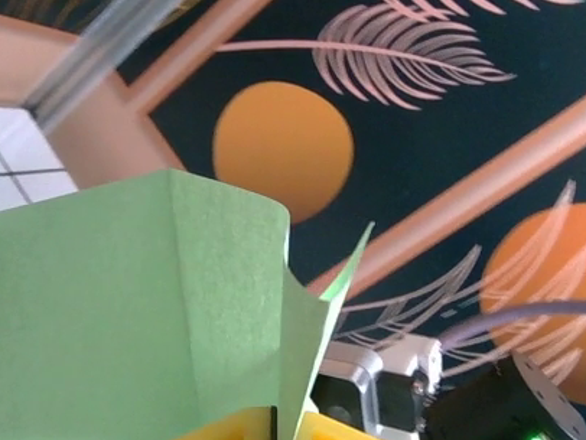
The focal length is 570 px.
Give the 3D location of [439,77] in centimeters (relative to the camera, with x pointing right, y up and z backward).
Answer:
(16.5, 16.2, -65.6)

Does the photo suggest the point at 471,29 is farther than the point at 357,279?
No

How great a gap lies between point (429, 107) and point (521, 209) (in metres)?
0.155

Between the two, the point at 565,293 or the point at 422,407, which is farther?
the point at 565,293

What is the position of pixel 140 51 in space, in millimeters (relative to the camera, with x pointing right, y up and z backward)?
(-201, 222, -746)

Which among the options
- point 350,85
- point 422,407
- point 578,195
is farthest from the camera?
point 350,85

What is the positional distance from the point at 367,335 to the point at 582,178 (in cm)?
30.3

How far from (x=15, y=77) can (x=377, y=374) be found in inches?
25.61

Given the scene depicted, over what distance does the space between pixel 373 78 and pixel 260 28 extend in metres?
0.153

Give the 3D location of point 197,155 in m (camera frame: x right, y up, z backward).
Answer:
(-0.126, 0.085, -0.745)

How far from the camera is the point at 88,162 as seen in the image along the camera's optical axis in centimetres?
78.5

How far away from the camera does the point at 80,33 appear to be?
715 millimetres

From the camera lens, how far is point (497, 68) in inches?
25.16

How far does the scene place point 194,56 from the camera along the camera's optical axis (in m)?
0.729

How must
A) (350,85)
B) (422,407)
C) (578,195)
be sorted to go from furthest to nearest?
(350,85) → (578,195) → (422,407)

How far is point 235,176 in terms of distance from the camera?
0.735 m

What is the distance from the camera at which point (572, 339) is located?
0.643 m

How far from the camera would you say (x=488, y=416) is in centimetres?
28.7

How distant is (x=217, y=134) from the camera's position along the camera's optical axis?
0.735 m

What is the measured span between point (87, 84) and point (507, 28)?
1.732 feet

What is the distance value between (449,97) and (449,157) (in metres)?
0.068

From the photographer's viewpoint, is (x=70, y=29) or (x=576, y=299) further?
(x=70, y=29)

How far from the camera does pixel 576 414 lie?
0.304m
